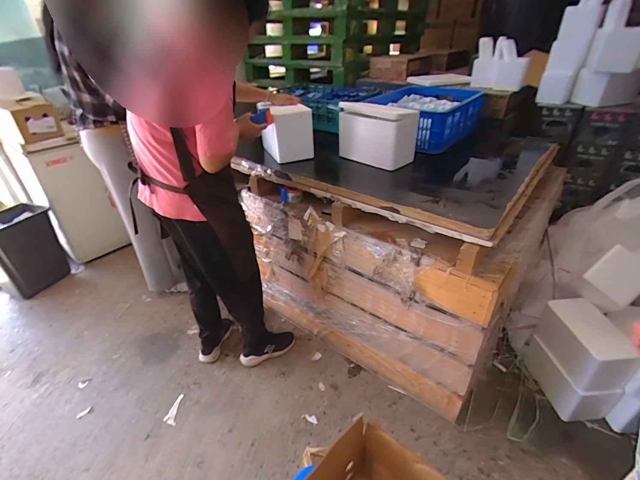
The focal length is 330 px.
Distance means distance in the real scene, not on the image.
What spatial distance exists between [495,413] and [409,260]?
75.8 cm

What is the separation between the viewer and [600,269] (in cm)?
120.5

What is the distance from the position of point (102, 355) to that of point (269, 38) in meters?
2.076

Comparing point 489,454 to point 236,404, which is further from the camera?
point 236,404

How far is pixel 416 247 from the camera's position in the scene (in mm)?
1036

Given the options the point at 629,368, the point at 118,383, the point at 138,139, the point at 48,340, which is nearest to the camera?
the point at 138,139

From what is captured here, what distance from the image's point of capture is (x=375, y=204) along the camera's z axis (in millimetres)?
1070

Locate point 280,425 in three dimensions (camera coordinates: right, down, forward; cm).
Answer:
(-14.9, 69.8, 125.8)

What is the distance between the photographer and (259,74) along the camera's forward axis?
8.067 feet

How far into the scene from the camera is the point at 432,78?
1.918 m

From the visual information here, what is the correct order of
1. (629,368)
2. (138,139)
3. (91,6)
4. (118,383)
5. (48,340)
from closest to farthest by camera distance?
(138,139) < (629,368) < (91,6) < (118,383) < (48,340)

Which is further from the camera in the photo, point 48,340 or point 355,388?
point 48,340

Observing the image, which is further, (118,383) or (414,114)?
(118,383)

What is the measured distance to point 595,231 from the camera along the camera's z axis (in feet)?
4.637

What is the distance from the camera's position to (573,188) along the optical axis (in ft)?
5.515

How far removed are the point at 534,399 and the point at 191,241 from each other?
1450 millimetres

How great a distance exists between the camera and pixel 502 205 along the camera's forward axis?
103.2cm

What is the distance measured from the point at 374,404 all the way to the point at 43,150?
2047mm

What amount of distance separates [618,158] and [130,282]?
2.572 m

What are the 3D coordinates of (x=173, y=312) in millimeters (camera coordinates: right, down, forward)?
(-781, 387, 1778)

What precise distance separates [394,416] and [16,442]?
1393mm

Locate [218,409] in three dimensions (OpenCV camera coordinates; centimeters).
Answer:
(-40.0, 66.8, 131.7)

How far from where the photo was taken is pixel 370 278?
3.928 ft
